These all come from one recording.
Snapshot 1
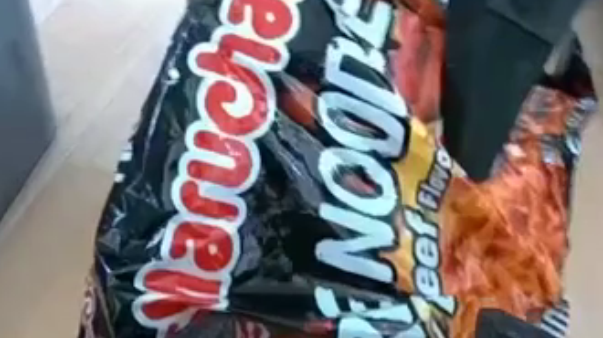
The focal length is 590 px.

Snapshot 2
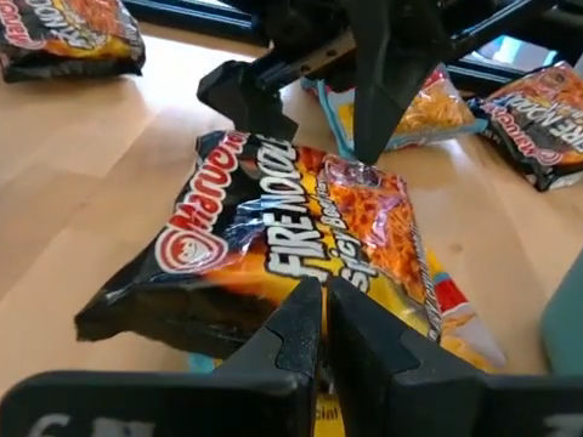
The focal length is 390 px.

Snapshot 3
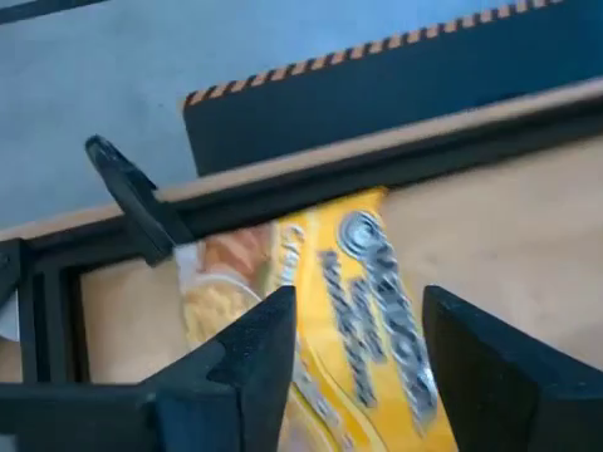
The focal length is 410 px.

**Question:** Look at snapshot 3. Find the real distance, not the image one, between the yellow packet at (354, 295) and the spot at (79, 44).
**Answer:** 1.305 meters.

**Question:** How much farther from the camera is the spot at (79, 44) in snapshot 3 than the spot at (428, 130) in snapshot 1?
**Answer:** 1.049 meters.

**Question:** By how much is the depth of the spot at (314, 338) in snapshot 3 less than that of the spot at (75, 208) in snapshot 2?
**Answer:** 0.049 meters.

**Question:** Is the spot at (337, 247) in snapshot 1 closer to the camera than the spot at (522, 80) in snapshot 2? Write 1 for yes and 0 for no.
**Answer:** 1

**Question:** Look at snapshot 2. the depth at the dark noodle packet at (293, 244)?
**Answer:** 0.134 meters.

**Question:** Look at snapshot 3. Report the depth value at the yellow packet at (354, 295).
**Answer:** 0.185 meters.

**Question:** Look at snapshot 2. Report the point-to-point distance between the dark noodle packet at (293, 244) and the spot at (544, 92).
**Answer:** 0.376 meters.

